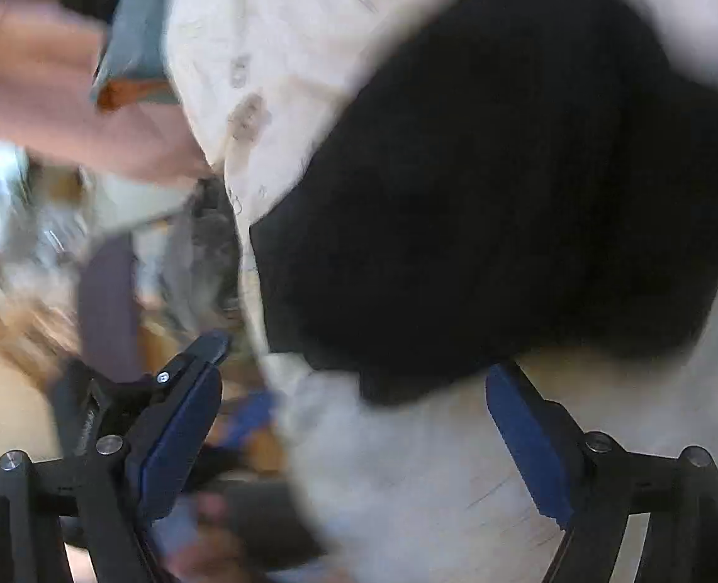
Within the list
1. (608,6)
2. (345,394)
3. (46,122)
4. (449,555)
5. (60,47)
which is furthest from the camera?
(46,122)

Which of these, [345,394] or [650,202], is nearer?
[650,202]

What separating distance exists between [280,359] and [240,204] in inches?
6.00

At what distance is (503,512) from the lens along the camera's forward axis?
0.157 meters

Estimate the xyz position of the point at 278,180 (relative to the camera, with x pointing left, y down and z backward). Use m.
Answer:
(0.068, -0.093, -0.311)

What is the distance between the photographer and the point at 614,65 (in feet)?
0.322

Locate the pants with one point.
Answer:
(526, 195)

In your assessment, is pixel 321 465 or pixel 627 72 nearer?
pixel 627 72

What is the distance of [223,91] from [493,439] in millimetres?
452

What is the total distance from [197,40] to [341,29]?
292mm

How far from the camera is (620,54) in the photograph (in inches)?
3.79

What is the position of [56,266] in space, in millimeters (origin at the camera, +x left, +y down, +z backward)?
(2037, -118, -2018)

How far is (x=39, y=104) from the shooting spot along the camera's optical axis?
537mm

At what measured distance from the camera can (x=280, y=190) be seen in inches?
12.21

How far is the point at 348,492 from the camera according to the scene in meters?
0.263

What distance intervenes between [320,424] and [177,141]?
2.371 feet

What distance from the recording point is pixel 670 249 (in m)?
0.099

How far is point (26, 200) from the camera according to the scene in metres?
2.059
